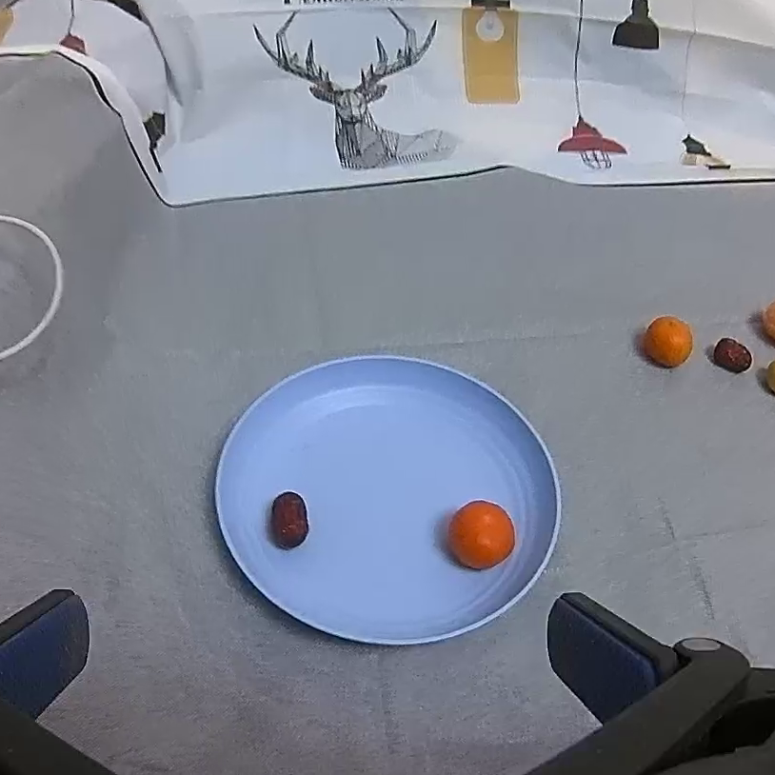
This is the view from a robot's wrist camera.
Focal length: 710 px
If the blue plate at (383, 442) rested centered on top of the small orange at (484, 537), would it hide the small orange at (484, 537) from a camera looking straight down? Yes
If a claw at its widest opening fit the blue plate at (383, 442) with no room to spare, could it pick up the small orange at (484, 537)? Yes
